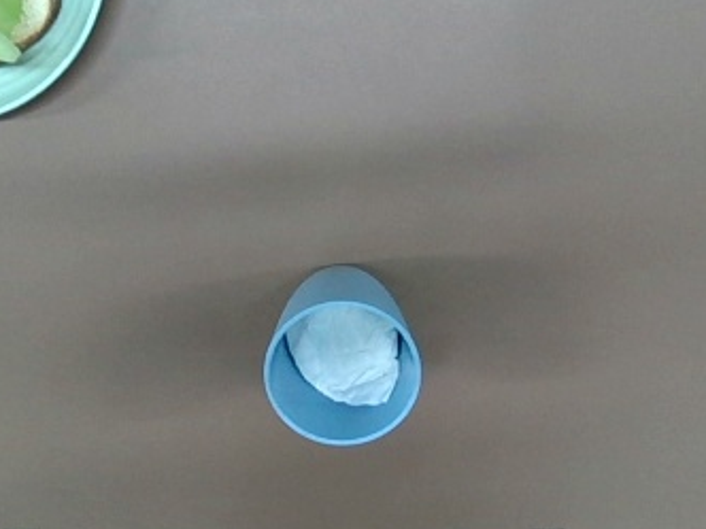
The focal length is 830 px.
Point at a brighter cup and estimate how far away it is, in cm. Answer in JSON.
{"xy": [313, 415], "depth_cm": 44.4}
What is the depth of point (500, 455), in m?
0.54
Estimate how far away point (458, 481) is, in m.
0.55
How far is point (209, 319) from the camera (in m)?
0.52
